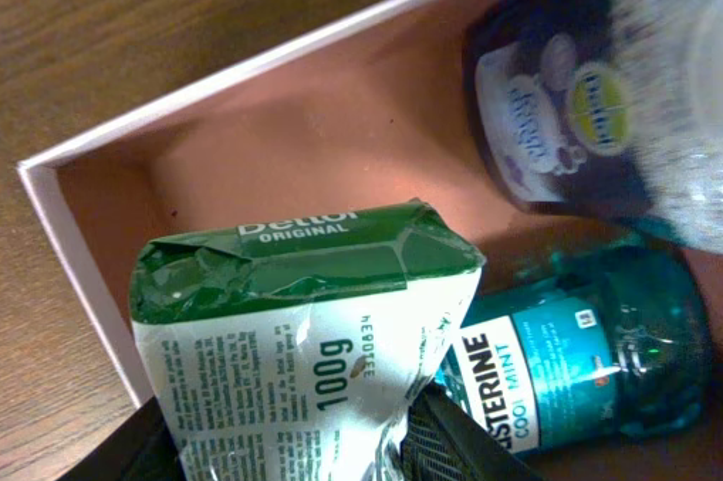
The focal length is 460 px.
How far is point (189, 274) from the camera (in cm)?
7.0
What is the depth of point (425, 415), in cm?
7.7
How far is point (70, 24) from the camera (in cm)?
19.1
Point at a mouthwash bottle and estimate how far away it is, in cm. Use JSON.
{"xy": [575, 365], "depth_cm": 17.6}
